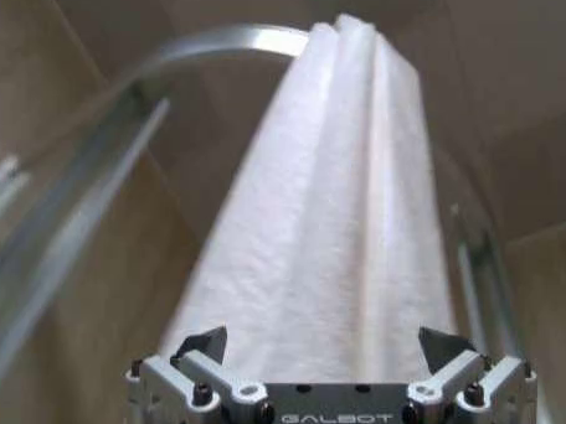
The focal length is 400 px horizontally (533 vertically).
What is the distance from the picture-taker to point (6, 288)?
0.41 meters

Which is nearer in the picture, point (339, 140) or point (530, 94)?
point (339, 140)

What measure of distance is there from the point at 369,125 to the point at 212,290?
0.19 meters

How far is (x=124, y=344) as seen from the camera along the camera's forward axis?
3.348ft

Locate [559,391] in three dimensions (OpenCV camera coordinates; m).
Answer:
(0.614, 0.299, 0.870)

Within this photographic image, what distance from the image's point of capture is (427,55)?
0.94 metres

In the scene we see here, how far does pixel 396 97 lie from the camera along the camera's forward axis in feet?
1.50

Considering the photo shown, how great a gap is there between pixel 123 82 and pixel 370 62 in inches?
17.36

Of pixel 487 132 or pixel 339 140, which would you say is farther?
pixel 487 132

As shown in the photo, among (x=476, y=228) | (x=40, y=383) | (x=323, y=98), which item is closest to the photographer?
(x=323, y=98)

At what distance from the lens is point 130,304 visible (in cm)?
106.5

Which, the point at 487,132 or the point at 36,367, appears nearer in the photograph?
the point at 36,367

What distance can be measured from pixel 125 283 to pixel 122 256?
2.18 inches

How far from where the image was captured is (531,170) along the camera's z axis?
1.02m

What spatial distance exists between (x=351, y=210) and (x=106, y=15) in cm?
99.4

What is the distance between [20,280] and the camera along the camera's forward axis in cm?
41.4

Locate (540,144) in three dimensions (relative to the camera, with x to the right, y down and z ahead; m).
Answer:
(0.651, -0.129, 0.987)

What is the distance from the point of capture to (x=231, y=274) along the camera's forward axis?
0.27m

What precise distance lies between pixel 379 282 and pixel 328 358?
0.06 m

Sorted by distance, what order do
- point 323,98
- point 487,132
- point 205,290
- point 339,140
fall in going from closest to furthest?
1. point 205,290
2. point 339,140
3. point 323,98
4. point 487,132

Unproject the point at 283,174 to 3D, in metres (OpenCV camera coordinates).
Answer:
(0.001, -0.024, 0.341)

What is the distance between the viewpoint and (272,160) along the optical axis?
1.171 feet

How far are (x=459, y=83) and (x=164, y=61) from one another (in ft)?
2.25
